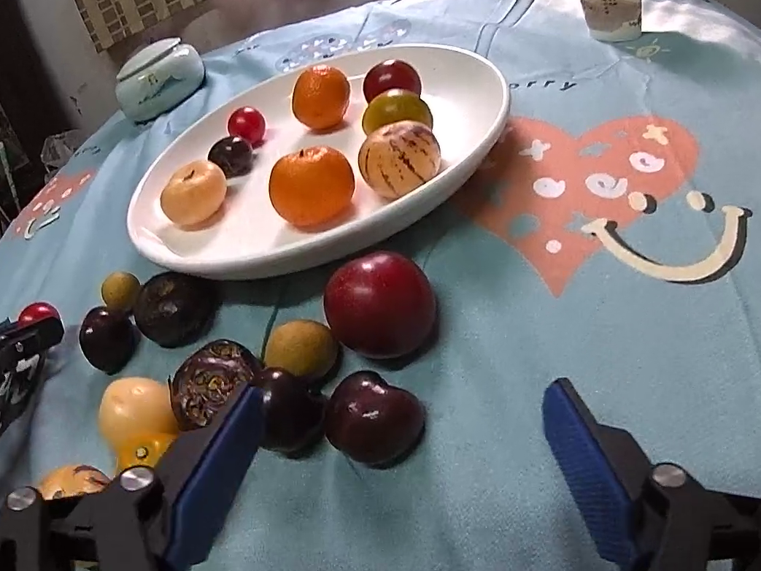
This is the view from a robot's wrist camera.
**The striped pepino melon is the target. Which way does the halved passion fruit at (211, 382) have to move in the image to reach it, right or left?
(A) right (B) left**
(A) right

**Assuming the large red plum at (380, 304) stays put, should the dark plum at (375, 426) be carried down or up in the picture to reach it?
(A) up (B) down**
(A) up

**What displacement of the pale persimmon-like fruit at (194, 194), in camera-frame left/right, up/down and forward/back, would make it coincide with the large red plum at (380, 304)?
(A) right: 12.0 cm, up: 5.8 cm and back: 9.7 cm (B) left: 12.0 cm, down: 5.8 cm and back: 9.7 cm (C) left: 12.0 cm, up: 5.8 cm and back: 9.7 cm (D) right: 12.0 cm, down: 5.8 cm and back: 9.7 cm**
(D) right: 12.0 cm, down: 5.8 cm and back: 9.7 cm

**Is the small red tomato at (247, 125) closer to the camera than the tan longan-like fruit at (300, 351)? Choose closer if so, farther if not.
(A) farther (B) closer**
(A) farther

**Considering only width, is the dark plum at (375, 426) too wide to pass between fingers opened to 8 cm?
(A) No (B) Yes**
(A) No

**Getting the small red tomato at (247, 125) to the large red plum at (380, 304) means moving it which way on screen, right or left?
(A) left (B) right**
(B) right

